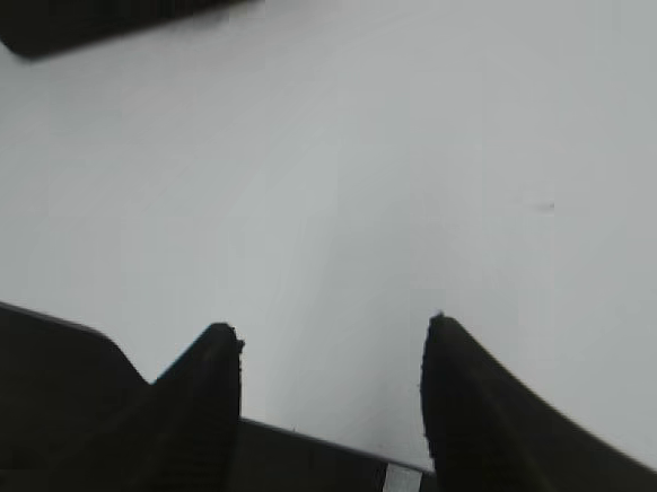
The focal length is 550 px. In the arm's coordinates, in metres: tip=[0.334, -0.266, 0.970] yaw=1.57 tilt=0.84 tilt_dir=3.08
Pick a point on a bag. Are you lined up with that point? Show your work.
Bag: at (90, 24)
Where the gripper would land, going straight down: (303, 442)
Error right in the picture ≈ -0.141 m
Error up in the picture ≈ 0.255 m
Picture right, in the arm's axes = (cos(yaw), sin(yaw)) = (cos(1.57), sin(1.57)) = (0.001, 1.000)
Picture up, in the arm's axes = (-sin(yaw), cos(yaw)) = (-1.000, 0.001)
Move = error right · picture right + error up · picture up = -0.141 · (0.001, 1.000) + 0.255 · (-1.000, 0.001) = (-0.255, -0.141) m
Target = tip + move = (0.334, -0.266) + (-0.255, -0.141) = (0.079, -0.407) m
Distance to move = √((-0.255)² + (-0.141)²) = 0.291 m
Lined up (within 0.02 m)? 0.291 ≥ 0.02, so no
